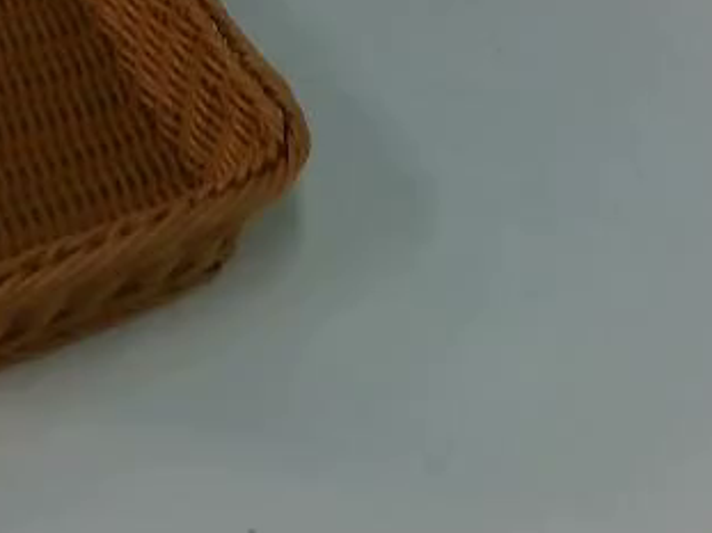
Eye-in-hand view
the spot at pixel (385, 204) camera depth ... 54.3 centimetres.
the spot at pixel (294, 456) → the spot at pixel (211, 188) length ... 9.4 centimetres.
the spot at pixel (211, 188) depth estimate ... 46.3 centimetres.
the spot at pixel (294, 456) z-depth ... 46.2 centimetres.
